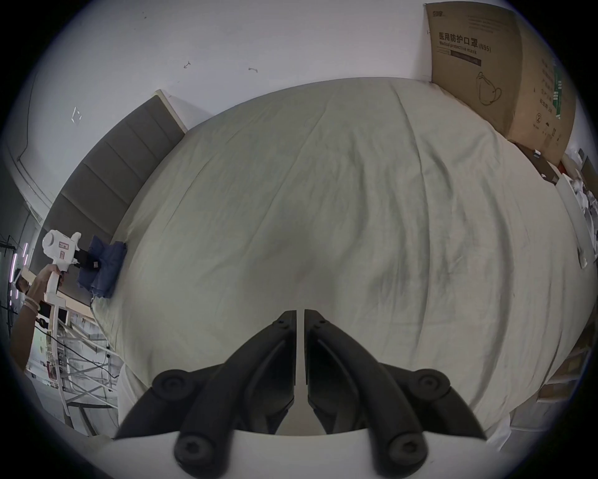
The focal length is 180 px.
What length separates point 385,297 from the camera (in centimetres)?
16.0

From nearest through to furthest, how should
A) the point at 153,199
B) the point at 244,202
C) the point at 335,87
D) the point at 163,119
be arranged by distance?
the point at 244,202
the point at 153,199
the point at 335,87
the point at 163,119

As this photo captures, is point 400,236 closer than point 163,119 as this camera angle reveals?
Yes

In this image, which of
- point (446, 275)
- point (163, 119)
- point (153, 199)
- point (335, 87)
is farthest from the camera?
point (163, 119)

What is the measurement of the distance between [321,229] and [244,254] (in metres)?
0.107

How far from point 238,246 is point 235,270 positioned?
0.037 metres

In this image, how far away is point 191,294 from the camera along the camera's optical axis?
22.4cm

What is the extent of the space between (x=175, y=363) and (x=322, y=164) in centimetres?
39.0

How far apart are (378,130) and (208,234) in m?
0.387

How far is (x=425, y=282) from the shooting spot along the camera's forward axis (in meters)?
0.153

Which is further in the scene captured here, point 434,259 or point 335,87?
point 335,87

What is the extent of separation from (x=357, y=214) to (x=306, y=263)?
0.090 m

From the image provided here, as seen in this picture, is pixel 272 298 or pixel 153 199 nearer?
pixel 272 298

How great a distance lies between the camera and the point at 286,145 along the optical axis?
1.129ft

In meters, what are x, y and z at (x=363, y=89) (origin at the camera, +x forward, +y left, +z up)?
(0.465, -0.234, 0.549)

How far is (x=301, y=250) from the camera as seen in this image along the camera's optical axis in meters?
0.212

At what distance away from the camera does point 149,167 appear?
0.657 meters

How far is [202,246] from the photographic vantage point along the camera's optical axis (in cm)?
26.4

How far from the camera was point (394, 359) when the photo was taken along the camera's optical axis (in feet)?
0.417

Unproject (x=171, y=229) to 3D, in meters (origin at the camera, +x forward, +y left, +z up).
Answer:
(0.318, 0.274, 0.021)

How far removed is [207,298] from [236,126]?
0.582 metres

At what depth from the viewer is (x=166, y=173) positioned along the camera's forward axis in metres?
0.530

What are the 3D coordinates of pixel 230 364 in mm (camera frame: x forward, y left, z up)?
(51, 25, -45)
